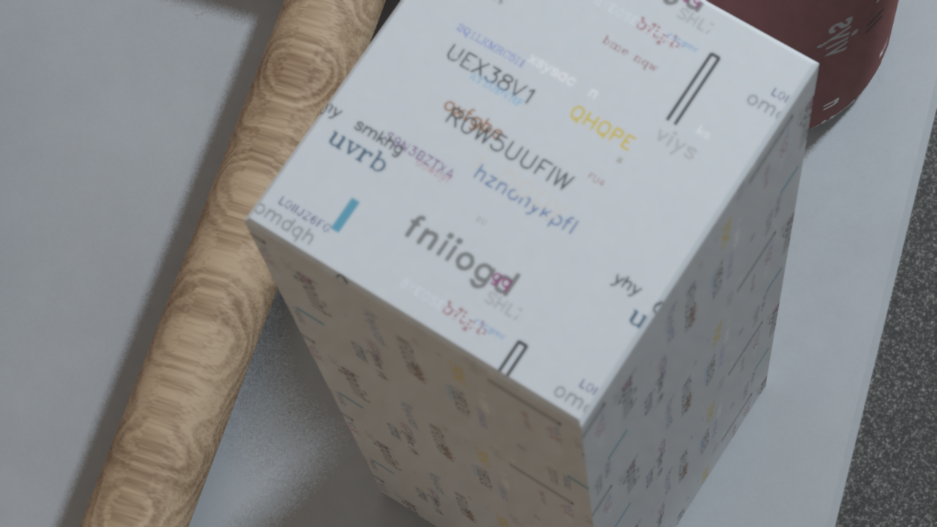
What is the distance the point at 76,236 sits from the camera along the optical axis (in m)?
0.596

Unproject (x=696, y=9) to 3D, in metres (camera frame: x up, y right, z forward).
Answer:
(0.043, 0.038, 0.384)

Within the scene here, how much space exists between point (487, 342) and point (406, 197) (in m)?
0.028

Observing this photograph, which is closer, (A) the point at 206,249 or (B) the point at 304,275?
(B) the point at 304,275

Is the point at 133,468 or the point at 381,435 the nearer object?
the point at 381,435

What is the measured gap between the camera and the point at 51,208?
1.967 ft

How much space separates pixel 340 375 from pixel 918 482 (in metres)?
1.043

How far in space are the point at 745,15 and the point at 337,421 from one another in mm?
148

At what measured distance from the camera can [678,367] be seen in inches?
16.61

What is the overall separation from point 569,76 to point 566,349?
4.7cm

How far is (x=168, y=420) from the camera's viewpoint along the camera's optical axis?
552mm

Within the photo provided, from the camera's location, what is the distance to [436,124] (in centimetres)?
38.1

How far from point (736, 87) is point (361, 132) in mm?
62

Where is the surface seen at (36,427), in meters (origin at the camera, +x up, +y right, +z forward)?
(-0.041, -0.109, 0.581)

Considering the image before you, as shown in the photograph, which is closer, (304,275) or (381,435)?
(304,275)

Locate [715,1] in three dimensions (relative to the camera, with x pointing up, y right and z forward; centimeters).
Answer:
(5.8, 5.5, 51.0)

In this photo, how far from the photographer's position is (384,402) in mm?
451

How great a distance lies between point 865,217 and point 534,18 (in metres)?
0.217

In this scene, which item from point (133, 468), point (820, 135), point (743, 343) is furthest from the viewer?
point (820, 135)

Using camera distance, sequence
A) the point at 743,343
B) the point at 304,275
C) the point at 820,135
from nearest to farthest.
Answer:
the point at 304,275 < the point at 743,343 < the point at 820,135

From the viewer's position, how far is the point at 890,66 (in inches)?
23.38

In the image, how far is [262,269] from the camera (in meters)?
0.567

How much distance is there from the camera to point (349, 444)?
57.3 cm
